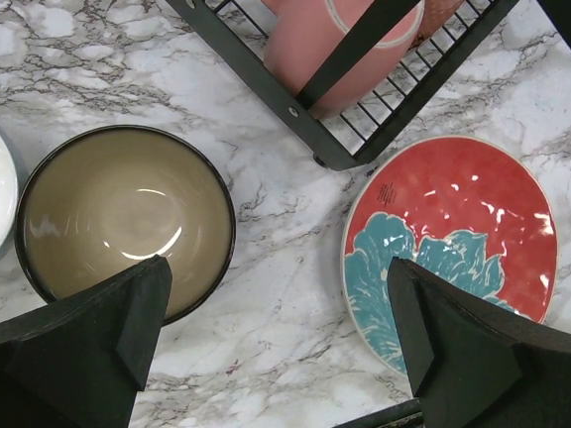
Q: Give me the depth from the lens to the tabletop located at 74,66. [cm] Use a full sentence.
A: Looking through the camera, the tabletop located at 74,66 is about 29 centimeters away.
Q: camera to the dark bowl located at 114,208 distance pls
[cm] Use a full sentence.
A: The camera is separated from the dark bowl located at 114,208 by 27 centimeters.
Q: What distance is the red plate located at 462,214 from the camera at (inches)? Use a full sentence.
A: Seen from the camera, the red plate located at 462,214 lies at a depth of 14 inches.
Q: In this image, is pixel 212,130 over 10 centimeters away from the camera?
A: Yes.
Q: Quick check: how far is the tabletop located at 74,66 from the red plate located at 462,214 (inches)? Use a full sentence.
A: The vector from the tabletop located at 74,66 to the red plate located at 462,214 has a length of 13 inches.
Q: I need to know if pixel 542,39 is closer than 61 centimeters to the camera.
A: Yes.
